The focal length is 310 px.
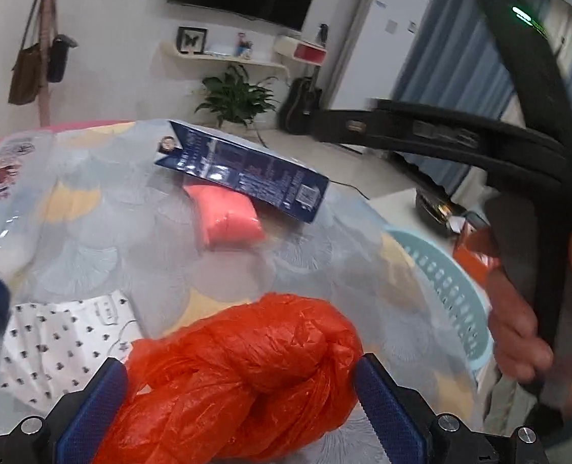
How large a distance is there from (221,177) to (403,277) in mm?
173

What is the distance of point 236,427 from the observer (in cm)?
9.2

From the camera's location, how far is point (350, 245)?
26.4cm

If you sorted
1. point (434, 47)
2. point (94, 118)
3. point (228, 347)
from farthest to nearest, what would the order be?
point (434, 47)
point (94, 118)
point (228, 347)

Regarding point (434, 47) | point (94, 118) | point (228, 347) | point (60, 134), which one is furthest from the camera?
point (434, 47)

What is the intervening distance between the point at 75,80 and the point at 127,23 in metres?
0.406

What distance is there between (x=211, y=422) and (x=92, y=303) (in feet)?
0.347

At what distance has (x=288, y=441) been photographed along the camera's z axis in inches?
3.92

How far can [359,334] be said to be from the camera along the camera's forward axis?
7.69 inches

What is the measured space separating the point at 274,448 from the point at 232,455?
0.017 metres

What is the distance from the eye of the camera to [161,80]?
159.0 cm

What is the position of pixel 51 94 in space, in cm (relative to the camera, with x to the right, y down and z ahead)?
(-112.9, -76.4, 113.9)

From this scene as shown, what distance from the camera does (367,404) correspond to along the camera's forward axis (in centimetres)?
9.2

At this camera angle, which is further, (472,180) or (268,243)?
(472,180)

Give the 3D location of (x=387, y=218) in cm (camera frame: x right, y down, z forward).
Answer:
(37.3, -5.7, 110.1)

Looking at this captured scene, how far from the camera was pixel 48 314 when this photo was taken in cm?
12.8

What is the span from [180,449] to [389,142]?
14.2cm

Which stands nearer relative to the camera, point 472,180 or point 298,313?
point 298,313

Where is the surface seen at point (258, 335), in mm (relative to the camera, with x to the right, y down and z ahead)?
(-9, 36, 105)

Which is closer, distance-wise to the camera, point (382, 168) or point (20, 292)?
point (20, 292)

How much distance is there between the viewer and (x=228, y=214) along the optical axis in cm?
20.6

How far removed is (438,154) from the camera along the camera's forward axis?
0.377ft

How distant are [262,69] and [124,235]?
222.6 cm
